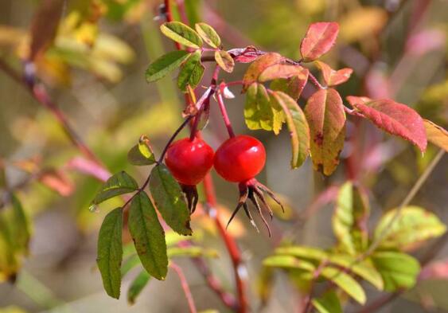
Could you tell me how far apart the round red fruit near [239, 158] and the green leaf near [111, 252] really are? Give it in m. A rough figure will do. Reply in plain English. Looks like 0.04 m.
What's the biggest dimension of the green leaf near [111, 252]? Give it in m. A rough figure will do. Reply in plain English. 0.02 m end to end.
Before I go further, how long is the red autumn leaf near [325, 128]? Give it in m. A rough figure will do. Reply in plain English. 0.02 m, roughly.
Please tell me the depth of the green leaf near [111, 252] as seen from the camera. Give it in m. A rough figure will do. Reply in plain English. Close to 0.23 m.
